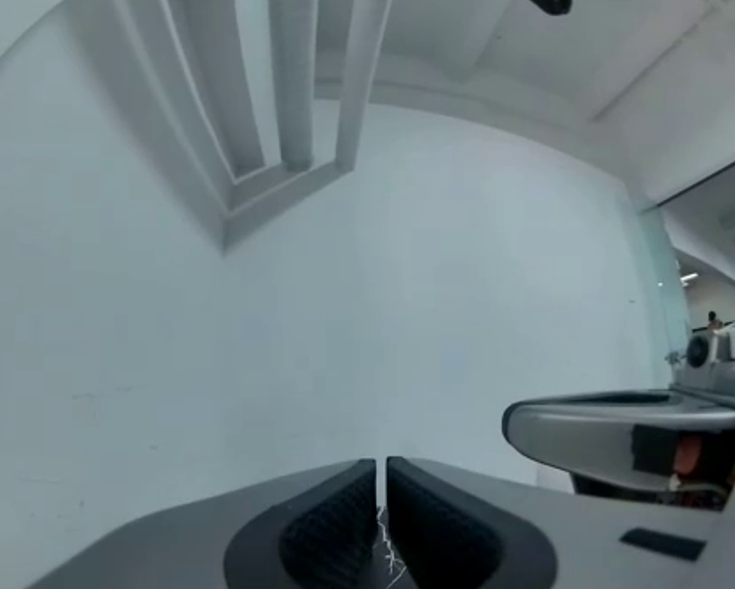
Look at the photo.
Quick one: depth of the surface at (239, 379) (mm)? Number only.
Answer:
856
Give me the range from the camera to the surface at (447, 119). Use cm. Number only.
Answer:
140.6
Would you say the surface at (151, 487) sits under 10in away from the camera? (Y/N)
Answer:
N
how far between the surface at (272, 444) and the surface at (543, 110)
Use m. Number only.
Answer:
3.048
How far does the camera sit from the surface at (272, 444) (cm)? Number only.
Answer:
80.9
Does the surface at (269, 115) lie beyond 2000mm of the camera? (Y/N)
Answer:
N
